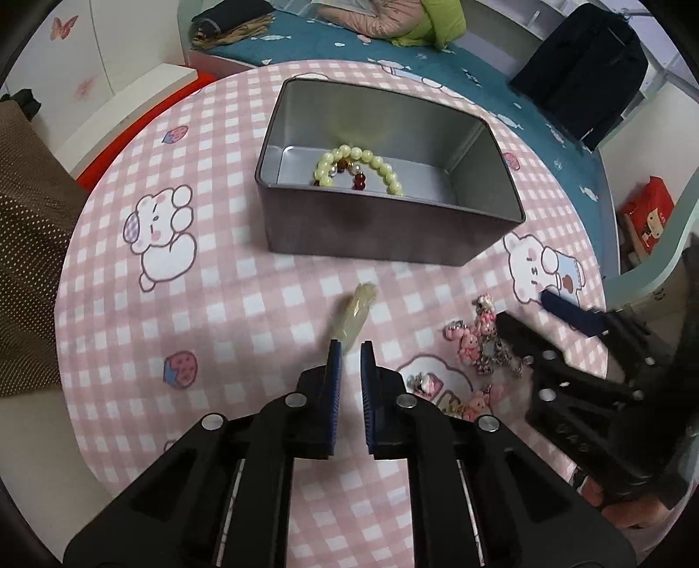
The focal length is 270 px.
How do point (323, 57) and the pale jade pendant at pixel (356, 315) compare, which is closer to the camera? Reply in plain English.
Of point (323, 57) and the pale jade pendant at pixel (356, 315), the one in front from the camera's view is the pale jade pendant at pixel (356, 315).
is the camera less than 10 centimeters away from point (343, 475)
No
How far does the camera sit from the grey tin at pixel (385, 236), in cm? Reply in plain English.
From the lens, the grey tin at pixel (385, 236) is about 14.4 centimeters away.
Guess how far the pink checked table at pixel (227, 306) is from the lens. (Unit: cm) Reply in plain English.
Relative to the camera, the pink checked table at pixel (227, 306) sits at a depth of 14.8 centimeters.
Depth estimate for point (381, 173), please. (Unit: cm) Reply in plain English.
The estimated depth of point (381, 173) from the camera is 19.5 centimeters.
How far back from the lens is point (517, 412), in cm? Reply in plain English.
From the lens, point (517, 412) is about 15.9 centimeters away.
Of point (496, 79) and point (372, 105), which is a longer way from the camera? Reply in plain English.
Given point (496, 79) and point (372, 105), the farther one from the lens is point (496, 79).
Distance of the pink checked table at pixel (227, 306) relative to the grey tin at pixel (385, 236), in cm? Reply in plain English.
Measured in 3D, the distance from the grey tin at pixel (385, 236) to the pink checked table at pixel (227, 306) is 10.0 centimeters.
